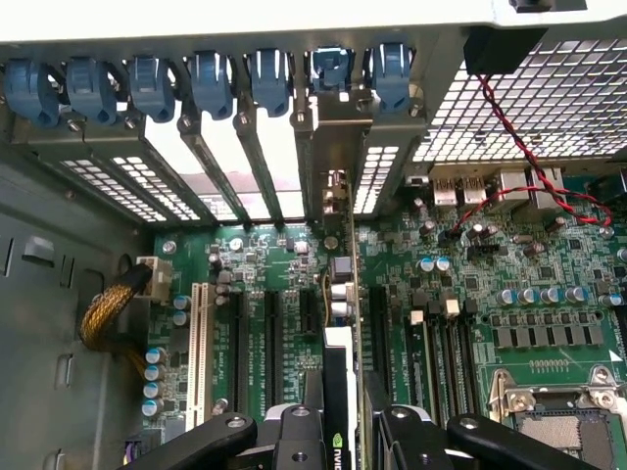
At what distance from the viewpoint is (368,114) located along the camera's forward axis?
134 millimetres

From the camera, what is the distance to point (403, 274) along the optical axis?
23.3cm

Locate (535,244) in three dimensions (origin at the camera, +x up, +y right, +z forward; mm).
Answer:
(-3, 136, 234)

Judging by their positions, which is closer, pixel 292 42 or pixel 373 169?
pixel 292 42

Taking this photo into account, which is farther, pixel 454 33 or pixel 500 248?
pixel 500 248

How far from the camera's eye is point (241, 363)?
221 mm

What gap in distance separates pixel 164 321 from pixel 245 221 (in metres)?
0.076

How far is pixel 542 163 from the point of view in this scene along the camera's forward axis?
21.3cm

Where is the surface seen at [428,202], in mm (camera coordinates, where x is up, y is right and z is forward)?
(23, 72, 239)

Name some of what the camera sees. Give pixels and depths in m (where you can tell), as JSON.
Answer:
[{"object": "motherboard", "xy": [265, 265], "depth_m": 0.236}, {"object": "gpu", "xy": [338, 324]}]

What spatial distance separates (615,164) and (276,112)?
0.205 metres

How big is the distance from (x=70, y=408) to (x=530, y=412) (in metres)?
0.231

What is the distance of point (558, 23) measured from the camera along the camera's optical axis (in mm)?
98

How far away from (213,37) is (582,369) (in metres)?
0.248

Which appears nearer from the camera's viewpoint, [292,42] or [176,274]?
[292,42]

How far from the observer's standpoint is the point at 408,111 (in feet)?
0.450

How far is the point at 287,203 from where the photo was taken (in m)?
0.213

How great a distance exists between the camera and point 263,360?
221mm
